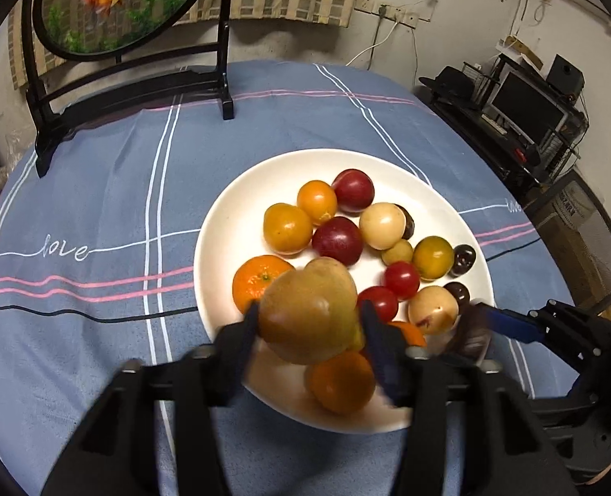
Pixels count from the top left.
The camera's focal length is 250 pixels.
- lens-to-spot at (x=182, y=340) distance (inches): 6.2
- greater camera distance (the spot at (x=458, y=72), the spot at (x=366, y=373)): spot at (x=458, y=72)
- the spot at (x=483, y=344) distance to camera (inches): 4.2
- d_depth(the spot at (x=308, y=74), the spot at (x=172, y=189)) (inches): 7.8
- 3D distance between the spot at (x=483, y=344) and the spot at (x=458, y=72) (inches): 50.1
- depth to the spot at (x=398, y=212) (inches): 7.4
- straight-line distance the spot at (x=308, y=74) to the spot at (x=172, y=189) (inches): 15.2
